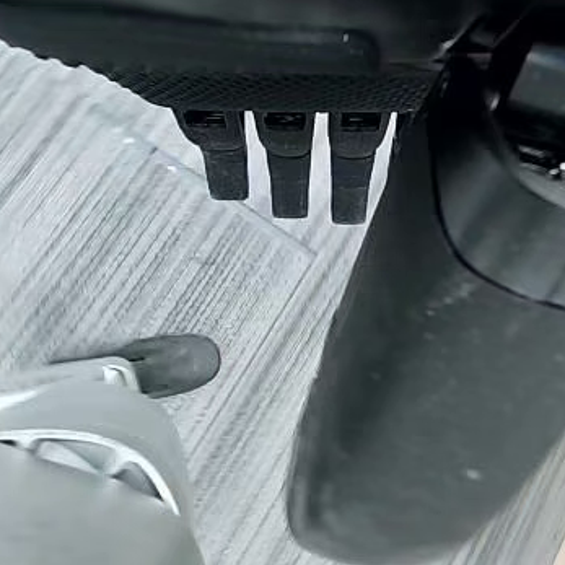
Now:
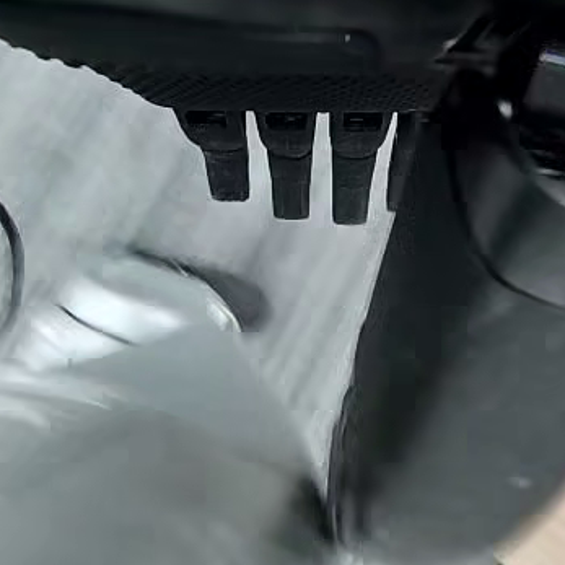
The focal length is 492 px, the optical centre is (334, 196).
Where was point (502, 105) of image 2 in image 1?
on the gripper
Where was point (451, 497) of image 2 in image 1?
moved
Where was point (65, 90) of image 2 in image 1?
[83, 238]
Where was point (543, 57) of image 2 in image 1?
on the gripper
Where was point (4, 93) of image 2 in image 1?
[19, 241]
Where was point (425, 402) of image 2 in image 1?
on the gripper
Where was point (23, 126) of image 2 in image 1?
[36, 275]
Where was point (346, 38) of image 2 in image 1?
on the gripper
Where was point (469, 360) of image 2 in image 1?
on the gripper
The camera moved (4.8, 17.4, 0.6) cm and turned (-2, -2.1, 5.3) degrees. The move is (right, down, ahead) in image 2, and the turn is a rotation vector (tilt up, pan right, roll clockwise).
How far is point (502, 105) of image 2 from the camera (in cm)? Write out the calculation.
In image 1: it moves with the camera, so can't triangulate
Estimated depth ≈ 5.7 cm
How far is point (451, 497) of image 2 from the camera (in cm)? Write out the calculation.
In image 1: it moved, so can't triangulate
Estimated depth ≈ 7.4 cm
